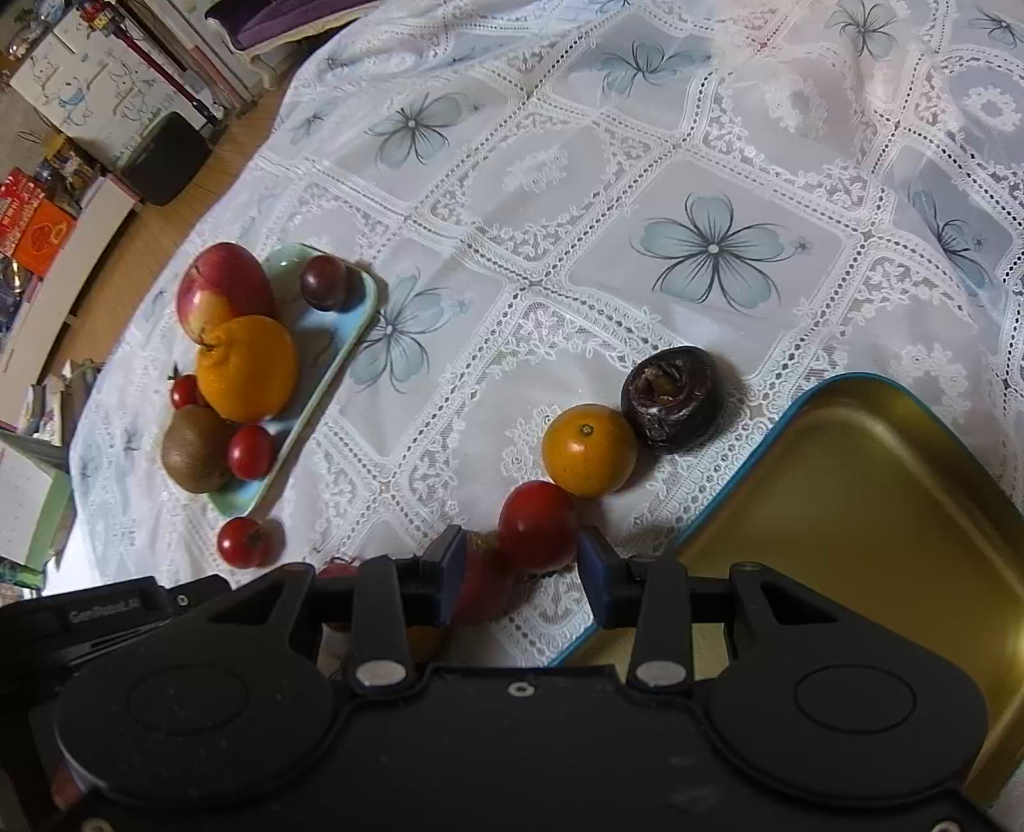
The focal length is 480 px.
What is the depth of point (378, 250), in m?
0.298
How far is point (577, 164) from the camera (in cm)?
25.9
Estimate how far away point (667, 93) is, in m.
0.247
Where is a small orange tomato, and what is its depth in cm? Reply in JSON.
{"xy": [589, 449], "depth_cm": 17.5}
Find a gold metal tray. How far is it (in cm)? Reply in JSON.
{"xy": [863, 486], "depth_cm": 16.1}
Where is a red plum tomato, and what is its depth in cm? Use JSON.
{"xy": [536, 524], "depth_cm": 17.7}
